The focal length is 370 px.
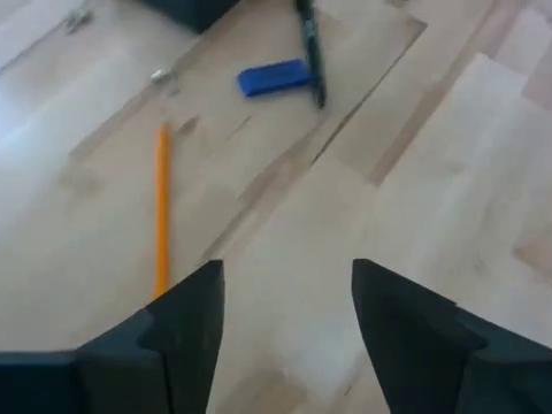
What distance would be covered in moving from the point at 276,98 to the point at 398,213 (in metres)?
0.115

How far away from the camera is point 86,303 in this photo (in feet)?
0.631

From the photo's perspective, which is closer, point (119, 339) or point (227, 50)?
point (119, 339)

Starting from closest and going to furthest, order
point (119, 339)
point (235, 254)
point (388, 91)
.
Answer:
point (119, 339)
point (235, 254)
point (388, 91)

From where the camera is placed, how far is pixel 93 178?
8.85 inches

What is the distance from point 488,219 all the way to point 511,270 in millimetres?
34

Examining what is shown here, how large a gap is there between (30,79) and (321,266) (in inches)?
9.31

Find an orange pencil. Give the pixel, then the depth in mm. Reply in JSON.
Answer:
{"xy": [161, 207], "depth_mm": 220}

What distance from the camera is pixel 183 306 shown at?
0.240 ft

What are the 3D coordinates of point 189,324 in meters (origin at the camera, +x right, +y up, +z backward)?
(-0.016, -0.022, -0.068)

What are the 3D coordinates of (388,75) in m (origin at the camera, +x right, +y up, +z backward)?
(0.084, 0.099, -0.285)

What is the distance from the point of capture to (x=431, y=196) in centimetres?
24.5

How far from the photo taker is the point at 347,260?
219 millimetres

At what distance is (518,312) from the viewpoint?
21.8 centimetres

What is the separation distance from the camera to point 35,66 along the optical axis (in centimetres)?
25.7

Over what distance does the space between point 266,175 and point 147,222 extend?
78mm

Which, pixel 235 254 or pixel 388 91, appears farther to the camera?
pixel 388 91

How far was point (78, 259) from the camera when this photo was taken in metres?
0.202
